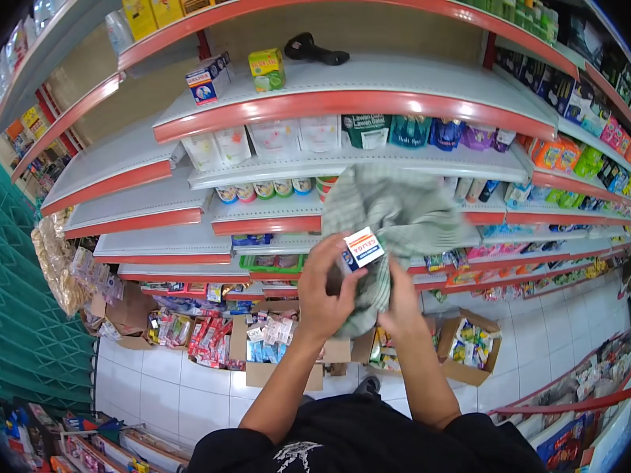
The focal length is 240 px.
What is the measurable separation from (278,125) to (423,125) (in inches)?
12.30

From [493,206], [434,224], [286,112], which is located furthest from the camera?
[493,206]

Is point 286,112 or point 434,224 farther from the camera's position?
point 286,112

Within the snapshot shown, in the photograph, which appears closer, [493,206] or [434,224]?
[434,224]

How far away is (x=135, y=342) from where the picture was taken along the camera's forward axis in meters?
1.319

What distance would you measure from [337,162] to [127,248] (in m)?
0.991

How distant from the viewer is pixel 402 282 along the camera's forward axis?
29.1cm

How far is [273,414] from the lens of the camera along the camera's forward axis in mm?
292

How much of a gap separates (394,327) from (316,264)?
143 mm

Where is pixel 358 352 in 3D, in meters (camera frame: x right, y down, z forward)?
(0.230, 0.617, 1.175)

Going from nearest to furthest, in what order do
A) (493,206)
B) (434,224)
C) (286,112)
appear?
(434,224), (286,112), (493,206)

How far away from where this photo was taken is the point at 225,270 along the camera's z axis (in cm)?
87.5

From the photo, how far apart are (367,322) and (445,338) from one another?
3.585 feet

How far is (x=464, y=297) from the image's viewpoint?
1290 millimetres

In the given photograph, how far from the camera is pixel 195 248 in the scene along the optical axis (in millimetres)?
809

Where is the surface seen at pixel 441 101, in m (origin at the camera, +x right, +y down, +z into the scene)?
(0.271, -0.295, 0.413)

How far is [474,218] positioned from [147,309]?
1.890m

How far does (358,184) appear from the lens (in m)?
0.324

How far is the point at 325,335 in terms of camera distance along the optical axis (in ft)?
0.984

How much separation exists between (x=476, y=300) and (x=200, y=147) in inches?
64.79

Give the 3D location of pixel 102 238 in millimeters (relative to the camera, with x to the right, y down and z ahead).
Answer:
(-1129, -2, 916)

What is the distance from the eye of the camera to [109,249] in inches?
34.71
